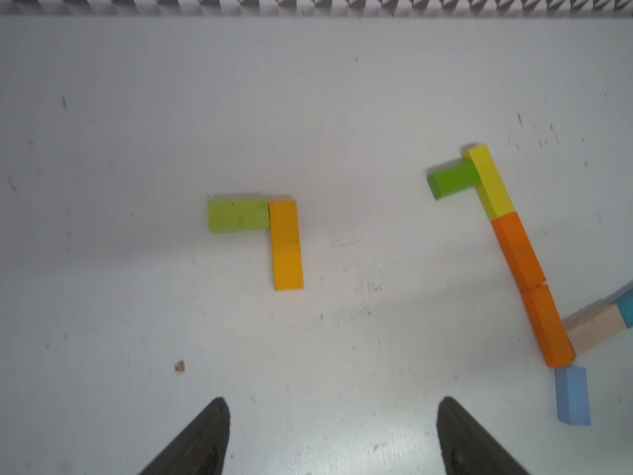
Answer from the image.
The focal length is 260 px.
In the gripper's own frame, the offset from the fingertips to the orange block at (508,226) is 23.1 centimetres to the right, 3.2 centimetres down and 24.1 centimetres forward.
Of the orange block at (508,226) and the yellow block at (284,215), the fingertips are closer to the yellow block.
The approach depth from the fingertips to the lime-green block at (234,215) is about 19.6 centimetres.
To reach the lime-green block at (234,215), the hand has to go left.
